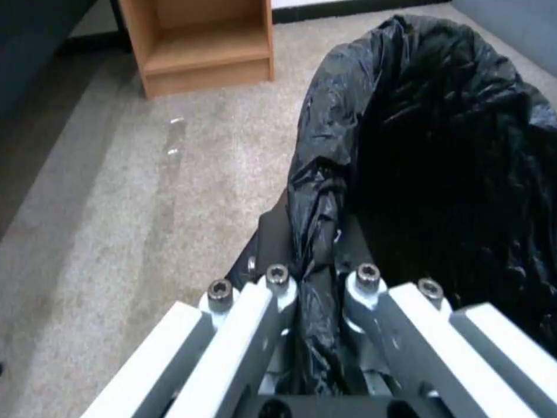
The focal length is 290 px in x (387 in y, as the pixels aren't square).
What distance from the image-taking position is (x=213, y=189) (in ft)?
2.084

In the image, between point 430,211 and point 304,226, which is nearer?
point 304,226

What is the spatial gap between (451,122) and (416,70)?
44mm

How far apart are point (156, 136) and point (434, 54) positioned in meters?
0.742

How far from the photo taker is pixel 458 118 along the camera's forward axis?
17.9cm

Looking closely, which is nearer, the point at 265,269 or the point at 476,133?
the point at 265,269

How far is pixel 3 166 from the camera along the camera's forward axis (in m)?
0.719

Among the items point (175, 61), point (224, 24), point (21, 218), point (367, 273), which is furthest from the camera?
point (224, 24)

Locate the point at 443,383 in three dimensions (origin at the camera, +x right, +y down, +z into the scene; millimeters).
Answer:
(36, 28, 62)

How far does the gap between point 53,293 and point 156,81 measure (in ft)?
1.811

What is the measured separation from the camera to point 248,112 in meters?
0.814

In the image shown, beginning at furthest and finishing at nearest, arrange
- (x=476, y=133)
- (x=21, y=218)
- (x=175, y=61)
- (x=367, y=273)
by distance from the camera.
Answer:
(x=175, y=61) > (x=21, y=218) > (x=476, y=133) > (x=367, y=273)

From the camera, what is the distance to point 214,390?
0.197 feet

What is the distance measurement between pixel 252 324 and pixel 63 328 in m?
0.529

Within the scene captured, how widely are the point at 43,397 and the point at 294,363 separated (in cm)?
48.2

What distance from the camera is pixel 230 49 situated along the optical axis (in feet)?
2.966

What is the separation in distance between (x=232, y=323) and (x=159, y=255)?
1.665ft

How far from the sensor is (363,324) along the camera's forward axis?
0.292 feet

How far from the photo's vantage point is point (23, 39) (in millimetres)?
522

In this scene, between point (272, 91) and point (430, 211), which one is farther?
point (272, 91)

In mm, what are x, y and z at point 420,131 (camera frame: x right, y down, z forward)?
(90, -36, 180)

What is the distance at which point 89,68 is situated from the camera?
3.422 feet

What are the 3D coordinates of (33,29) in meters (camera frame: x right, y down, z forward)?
(-0.474, -0.260, 0.548)
